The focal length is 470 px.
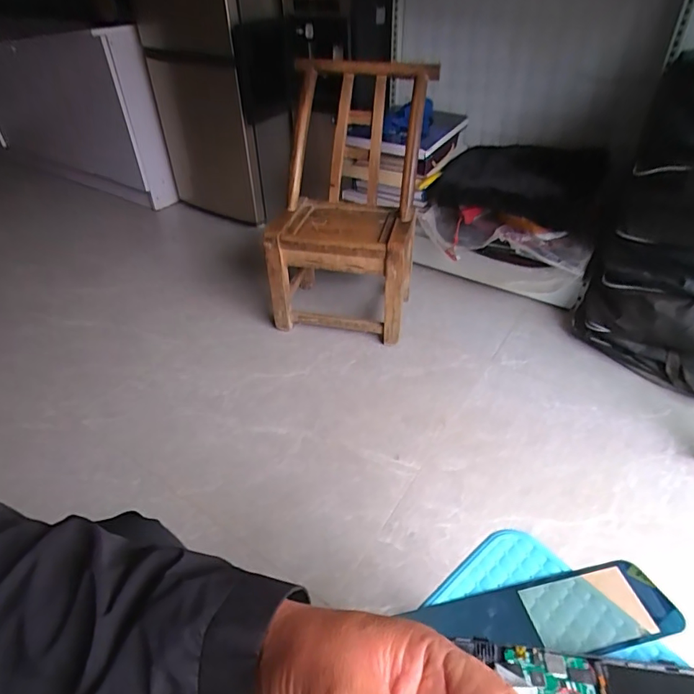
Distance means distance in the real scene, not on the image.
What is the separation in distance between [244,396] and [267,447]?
0.536 feet

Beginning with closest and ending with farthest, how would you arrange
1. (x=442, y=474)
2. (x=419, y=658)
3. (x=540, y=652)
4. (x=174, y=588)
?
(x=419, y=658)
(x=174, y=588)
(x=540, y=652)
(x=442, y=474)

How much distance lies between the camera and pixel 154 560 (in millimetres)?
291

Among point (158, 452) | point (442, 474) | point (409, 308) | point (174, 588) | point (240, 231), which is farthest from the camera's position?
point (240, 231)

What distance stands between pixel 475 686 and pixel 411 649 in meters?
0.031

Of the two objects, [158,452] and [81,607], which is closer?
[81,607]

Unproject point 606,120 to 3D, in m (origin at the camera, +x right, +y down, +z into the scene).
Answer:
(0.791, -0.691, 1.430)

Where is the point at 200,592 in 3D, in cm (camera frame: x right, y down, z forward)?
(-8.2, 13.8, 26.3)

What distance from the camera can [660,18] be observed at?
3.932 feet

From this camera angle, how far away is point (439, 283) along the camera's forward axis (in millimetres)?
1640

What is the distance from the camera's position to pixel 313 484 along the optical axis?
1078mm

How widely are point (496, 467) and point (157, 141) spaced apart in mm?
1780

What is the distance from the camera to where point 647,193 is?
3.548 ft

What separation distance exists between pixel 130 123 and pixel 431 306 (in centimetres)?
135.9

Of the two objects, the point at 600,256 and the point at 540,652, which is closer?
the point at 540,652

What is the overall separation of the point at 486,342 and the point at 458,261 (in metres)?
0.309

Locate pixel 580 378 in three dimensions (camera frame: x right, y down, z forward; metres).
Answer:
(0.641, 0.088, 1.287)

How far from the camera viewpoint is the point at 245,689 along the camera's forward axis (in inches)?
9.39

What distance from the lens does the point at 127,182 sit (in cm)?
209.4

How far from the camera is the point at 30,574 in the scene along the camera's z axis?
28.1cm

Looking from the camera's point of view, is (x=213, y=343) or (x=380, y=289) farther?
(x=380, y=289)

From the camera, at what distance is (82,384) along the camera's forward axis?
132.9 cm

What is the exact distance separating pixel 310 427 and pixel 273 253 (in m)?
0.480
